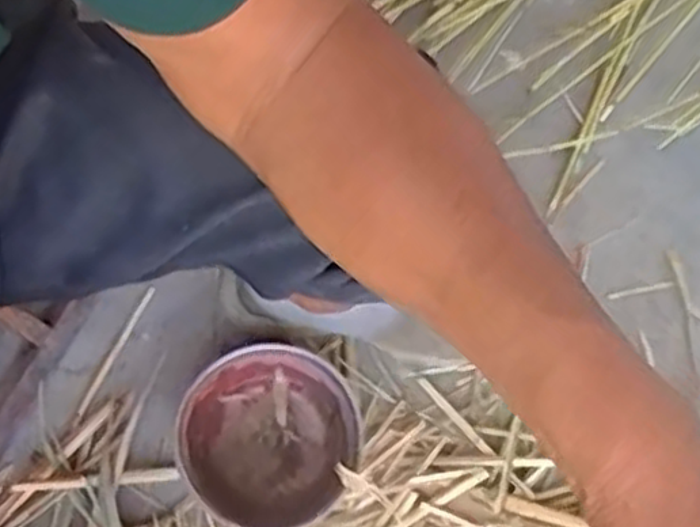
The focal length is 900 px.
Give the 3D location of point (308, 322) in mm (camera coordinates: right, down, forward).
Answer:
(-38, 54, 823)

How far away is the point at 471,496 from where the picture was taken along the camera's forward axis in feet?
2.683

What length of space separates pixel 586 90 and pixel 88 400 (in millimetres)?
632

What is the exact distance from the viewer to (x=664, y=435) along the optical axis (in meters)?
0.285

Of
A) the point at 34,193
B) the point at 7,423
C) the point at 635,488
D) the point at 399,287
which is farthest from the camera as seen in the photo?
the point at 7,423

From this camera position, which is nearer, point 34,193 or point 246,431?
point 34,193

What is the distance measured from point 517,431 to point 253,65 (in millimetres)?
585

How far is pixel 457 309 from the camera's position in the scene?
32.7 centimetres

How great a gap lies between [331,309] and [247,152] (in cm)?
41.8

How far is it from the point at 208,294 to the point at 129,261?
0.383 m

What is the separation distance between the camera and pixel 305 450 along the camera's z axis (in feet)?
2.755

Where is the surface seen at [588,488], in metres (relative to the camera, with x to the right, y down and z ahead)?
(0.075, 0.071, 0.286)

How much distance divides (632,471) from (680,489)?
0.014 metres

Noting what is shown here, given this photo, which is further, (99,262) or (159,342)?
(159,342)

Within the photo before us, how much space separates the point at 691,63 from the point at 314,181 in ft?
2.662

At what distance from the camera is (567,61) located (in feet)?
3.355

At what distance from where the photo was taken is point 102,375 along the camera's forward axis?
2.831 feet

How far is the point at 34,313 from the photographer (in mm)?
831

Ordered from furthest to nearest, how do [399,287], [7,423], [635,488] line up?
[7,423] > [399,287] > [635,488]

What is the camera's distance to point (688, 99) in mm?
988

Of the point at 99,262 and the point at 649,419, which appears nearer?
the point at 649,419

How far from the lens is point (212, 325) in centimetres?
88.4

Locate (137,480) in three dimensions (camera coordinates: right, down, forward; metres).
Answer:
(-0.192, 0.196, 0.809)
